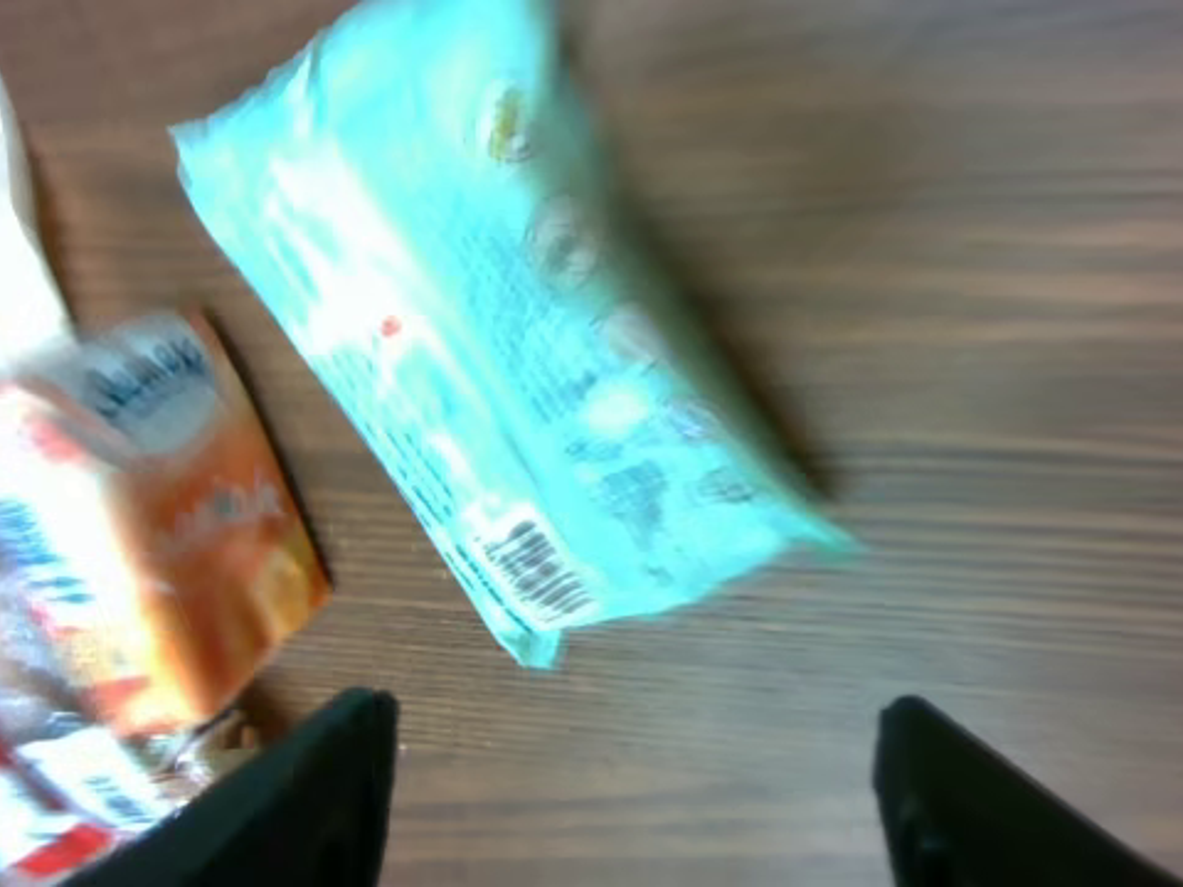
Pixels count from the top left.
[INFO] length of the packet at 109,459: 7 centimeters
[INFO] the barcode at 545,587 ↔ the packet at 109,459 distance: 8 centimeters
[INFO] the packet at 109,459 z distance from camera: 14 centimeters
